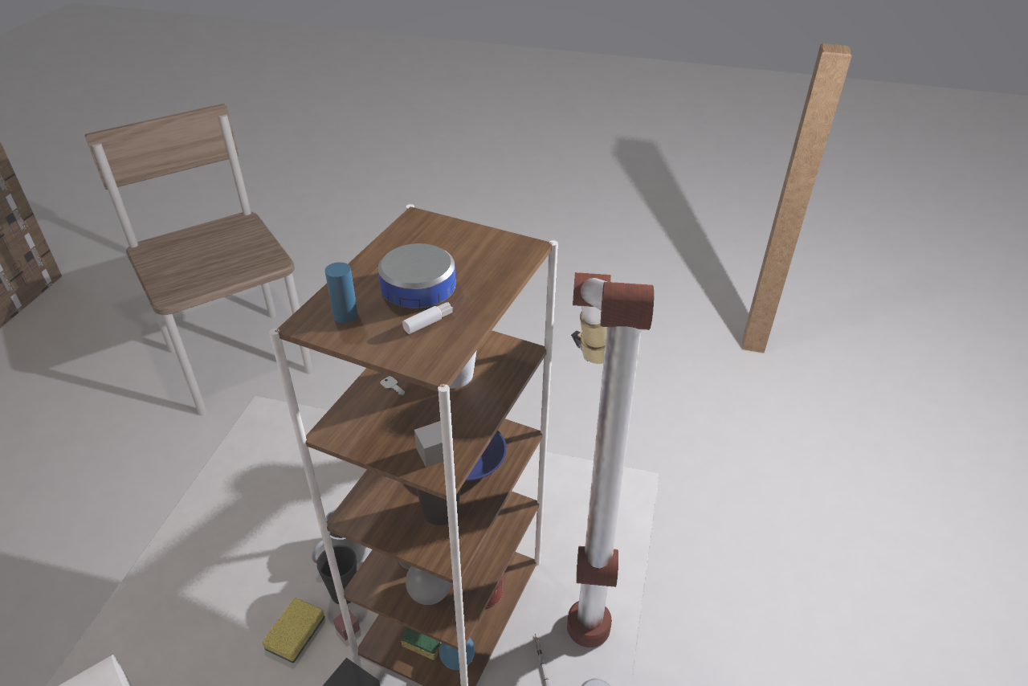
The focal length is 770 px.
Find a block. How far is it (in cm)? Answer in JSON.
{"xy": [430, 443], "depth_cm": 88.0}
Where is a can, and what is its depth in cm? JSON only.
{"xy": [417, 275], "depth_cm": 83.3}
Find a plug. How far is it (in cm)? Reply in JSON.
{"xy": [426, 317], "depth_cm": 81.4}
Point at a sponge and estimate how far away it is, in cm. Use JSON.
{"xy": [293, 630], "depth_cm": 126.7}
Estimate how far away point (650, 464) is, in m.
2.438
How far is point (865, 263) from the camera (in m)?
3.302
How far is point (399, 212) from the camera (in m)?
3.583
